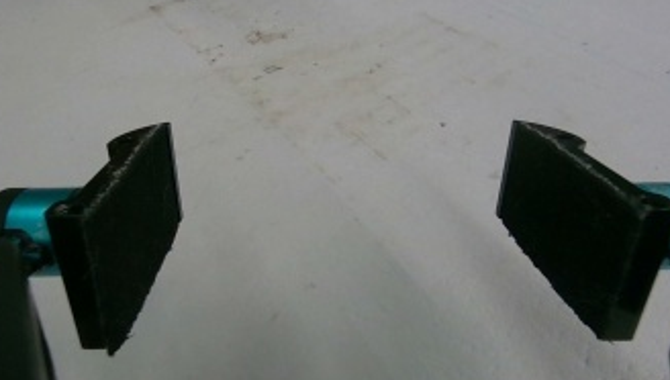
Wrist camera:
Point (37, 225) or point (460, 127): which one is nearer the camera?
point (37, 225)

depth from camera for point (609, 115)
Answer in centimeters. Leave out the unit.
18.9

I'm wondering how far point (609, 115) is from point (460, 127). Answer in centimeters. Leave out the unit.
6.3

Estimate the distance from the camera to point (131, 280). Answer in centimeters. Leave out the unit.
8.0

Which one is more in the foreground, point (301, 25) or point (383, 231)?
point (383, 231)

